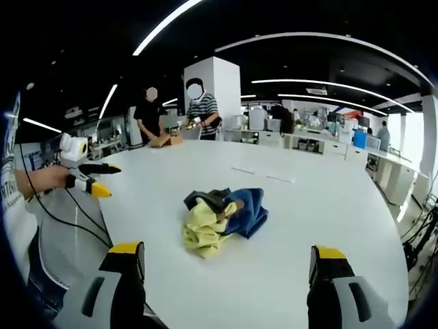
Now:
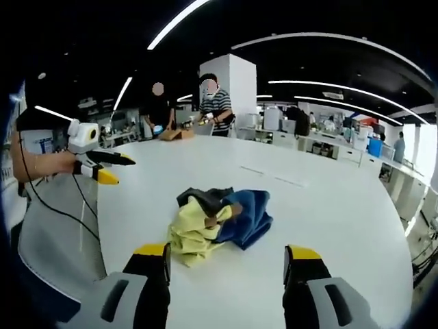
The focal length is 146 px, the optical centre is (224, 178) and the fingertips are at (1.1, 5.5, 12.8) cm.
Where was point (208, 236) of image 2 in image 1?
[218, 229]
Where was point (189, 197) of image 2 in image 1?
[196, 199]
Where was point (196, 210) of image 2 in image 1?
[206, 208]
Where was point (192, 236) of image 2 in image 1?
[205, 230]
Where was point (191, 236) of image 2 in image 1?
[205, 231]
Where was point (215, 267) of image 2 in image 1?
[225, 256]
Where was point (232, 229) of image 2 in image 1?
[237, 222]
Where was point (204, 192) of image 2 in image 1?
[207, 194]
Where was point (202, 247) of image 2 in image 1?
[214, 240]
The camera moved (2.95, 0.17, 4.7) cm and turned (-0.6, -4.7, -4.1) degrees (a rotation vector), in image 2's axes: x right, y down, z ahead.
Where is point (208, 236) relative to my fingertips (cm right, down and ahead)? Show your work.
In image 1: (218, 229)
Lens distortion: small
Corrected for the turn = (218, 229) rotated by (0.6, 4.7, 4.1) degrees = (226, 227)
Shift in x = 226 − 208 = 18 px
Pixels from centre = 226 − 224 = 2 px
Depth = (focal length × move right − pixels from centre × move ahead) ÷ shift = (146 × 2.95 − 2 × 4.7) ÷ 18 = (430.7 − 9.4) ÷ 18 = 421.3 ÷ 18 = 23.4 cm
Right of the camera ≈ -2.8 cm
Down from the camera ≈ 9.9 cm
From the fingertips = (right, down, depth) − fingertips = (-2.8, 9.9, 23.4) − (1.1, 5.5, 12.8) = (-3.9, 4.4, 10.6) cm
Is that point where the fingertips would close? no
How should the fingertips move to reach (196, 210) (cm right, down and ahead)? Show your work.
In image 1: (206, 208)
Lens distortion: small
Corrected for the turn = (206, 208) rotated by (0.6, 4.7, 4.1) degrees = (216, 205)
Shift in x = 216 − 196 = 20 px
Pixels from centre = 216 − 224 = -8 px
Depth = (focal length × move right − pixels from centre × move ahead) ÷ shift = (146 × 2.95 − (-8) × 4.7) ÷ 20 = (430.7 − (-37.6)) ÷ 20 = 468.3 ÷ 20 = 23.4 cm
Right of the camera ≈ -4.8 cm
Down from the camera ≈ 5.4 cm
From the fingertips = (right, down, depth) − fingertips = (-4.8, 5.4, 23.4) − (1.1, 5.5, 12.8) = (-5.9, -0.1, 10.6) cm
Is that point where the fingertips would close? no
